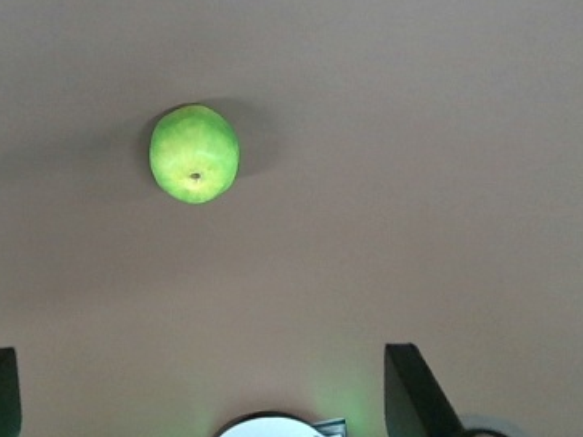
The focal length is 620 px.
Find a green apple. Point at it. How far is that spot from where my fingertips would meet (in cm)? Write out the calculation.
Where the fingertips would meet: at (201, 357), depth: about 16.4 cm
Green apple: at (195, 145), depth: about 51.0 cm
Forward = object depth - fingertip depth = 51.0 - 16.4 = 34.6 cm
Right of the fingertips: about -2.8 cm
Down from the fingertips: about -4.8 cm
Straight-line distance = sqrt(forward^2 + right^2 + down^2) = sqrt(34.6^2 + (-2.8)^2 + (-4.8)^2) = 35.0 cm
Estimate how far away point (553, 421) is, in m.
0.741
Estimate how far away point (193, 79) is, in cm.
55.4
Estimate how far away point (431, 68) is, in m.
0.561
